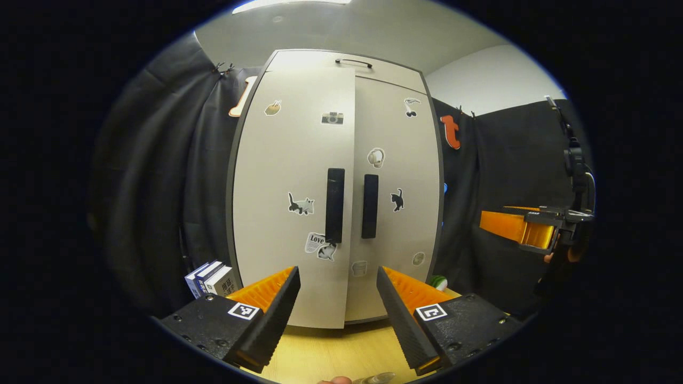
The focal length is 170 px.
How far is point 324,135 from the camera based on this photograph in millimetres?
304

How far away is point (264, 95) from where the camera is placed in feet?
1.008

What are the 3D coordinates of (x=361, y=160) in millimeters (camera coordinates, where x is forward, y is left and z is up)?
(353, -45, 79)

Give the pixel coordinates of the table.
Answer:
(320, 354)

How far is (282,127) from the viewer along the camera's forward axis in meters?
0.303

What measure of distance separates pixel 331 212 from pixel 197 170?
709 millimetres

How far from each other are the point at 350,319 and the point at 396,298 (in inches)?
17.08

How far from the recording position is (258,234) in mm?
295

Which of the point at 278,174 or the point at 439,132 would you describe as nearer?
the point at 278,174

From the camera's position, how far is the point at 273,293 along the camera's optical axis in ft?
0.309

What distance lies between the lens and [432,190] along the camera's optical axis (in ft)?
1.261

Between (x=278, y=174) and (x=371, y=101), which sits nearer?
(x=278, y=174)

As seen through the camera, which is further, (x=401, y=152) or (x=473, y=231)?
(x=473, y=231)

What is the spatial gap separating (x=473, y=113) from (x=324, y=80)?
1049 millimetres

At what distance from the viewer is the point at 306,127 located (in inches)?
11.96

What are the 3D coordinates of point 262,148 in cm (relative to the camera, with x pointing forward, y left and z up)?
(30.0, 15.2, 10.2)

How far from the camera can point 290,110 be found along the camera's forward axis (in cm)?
30.5

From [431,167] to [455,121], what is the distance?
740mm

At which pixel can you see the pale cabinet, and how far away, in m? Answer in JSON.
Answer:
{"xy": [395, 133], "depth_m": 0.367}
